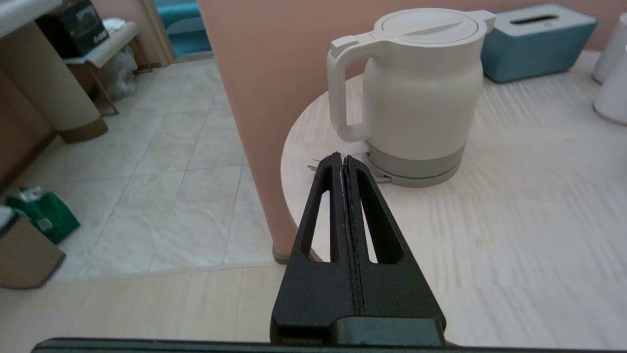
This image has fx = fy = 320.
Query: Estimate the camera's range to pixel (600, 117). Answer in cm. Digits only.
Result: 51.3
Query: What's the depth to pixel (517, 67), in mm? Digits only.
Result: 589
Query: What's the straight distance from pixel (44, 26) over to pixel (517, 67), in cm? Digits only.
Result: 233.4
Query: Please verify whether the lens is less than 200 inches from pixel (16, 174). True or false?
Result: True.
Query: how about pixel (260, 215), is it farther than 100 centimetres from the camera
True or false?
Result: True.
